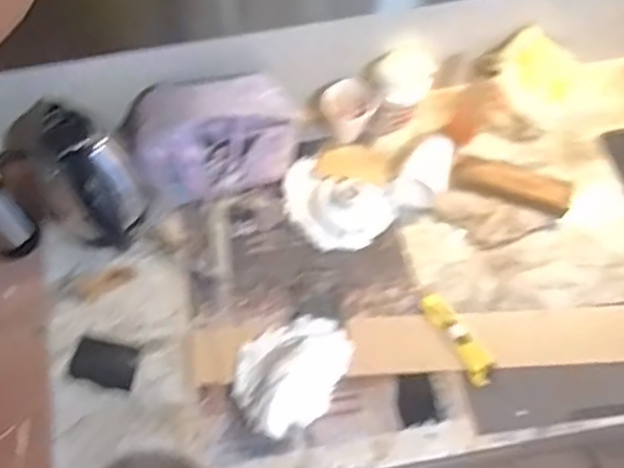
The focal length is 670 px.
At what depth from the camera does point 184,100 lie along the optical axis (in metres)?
0.922

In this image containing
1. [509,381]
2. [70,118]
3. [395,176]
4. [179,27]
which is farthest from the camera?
[395,176]

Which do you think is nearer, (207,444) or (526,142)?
(207,444)

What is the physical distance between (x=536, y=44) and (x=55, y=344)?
84.8 cm

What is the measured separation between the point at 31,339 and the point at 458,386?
2.010 feet

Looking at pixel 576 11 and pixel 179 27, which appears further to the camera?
pixel 576 11

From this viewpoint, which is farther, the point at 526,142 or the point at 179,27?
the point at 526,142

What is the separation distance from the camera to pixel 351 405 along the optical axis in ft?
3.064

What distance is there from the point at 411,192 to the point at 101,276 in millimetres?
490

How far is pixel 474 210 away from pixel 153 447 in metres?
0.586

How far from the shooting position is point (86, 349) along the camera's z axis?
952mm

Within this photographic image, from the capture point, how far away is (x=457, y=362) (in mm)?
961

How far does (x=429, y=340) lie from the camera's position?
976 mm

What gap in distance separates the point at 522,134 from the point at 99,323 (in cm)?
72.7

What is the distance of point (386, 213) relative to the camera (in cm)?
104.3

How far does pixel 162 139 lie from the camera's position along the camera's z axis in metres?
0.936

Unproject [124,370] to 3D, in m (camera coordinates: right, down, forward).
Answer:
(-0.270, 0.194, 0.945)

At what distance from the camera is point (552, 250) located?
1.065 metres

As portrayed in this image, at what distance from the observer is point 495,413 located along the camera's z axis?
3.097ft

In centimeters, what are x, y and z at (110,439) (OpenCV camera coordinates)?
(-27.9, 28.1, 90.8)

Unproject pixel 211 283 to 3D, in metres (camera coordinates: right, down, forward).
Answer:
(-0.153, 0.074, 0.999)

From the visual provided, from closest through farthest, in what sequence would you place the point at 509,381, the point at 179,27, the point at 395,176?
the point at 179,27, the point at 509,381, the point at 395,176

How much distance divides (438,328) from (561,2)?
538 mm
